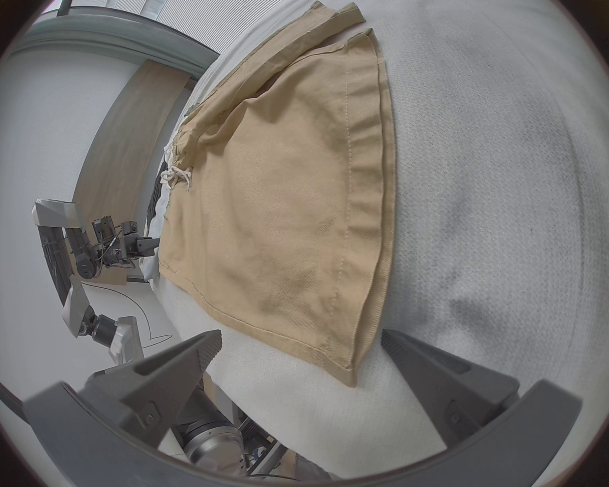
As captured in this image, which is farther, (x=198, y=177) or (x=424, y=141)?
(x=198, y=177)

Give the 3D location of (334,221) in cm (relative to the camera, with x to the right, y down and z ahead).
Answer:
(1.6, -1.2, 9.2)

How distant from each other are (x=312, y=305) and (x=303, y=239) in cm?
3.8

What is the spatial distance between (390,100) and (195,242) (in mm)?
274

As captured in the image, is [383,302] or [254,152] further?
[254,152]

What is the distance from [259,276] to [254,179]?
0.083m

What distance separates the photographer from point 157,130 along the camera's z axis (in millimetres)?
751

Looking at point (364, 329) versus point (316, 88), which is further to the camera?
point (316, 88)

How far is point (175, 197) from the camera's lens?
292 mm

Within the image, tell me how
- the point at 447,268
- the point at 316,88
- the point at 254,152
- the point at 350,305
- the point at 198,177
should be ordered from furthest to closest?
the point at 198,177 → the point at 254,152 → the point at 316,88 → the point at 350,305 → the point at 447,268

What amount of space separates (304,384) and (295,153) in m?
0.156

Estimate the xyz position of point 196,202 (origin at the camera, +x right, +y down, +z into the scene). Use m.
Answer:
(-0.178, -0.068, 0.256)

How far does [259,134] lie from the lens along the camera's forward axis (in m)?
0.150

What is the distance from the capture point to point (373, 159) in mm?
79

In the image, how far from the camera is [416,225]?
6.6 centimetres

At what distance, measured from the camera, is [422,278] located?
0.205 ft

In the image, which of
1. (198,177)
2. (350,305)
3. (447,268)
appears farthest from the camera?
(198,177)

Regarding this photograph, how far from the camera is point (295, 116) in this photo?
0.124 metres

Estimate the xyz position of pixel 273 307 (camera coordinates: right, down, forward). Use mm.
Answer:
(-21, 44, 113)

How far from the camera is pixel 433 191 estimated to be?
0.203 feet

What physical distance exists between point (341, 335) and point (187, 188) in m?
0.359

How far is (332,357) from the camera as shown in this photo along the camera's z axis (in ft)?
0.268

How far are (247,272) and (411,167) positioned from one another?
13.1 cm
